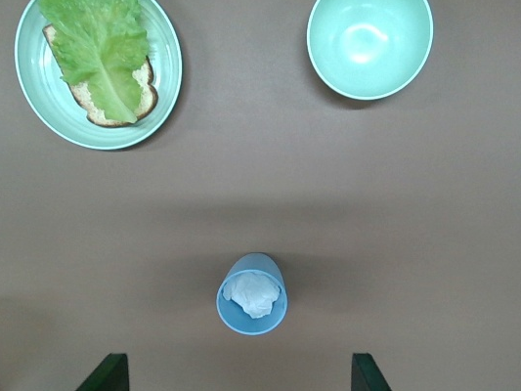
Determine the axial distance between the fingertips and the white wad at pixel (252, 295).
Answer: 30.2 centimetres
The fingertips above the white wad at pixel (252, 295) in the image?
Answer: no
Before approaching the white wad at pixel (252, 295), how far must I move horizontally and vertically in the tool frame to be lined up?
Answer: 0.6 centimetres left and 6.0 centimetres down
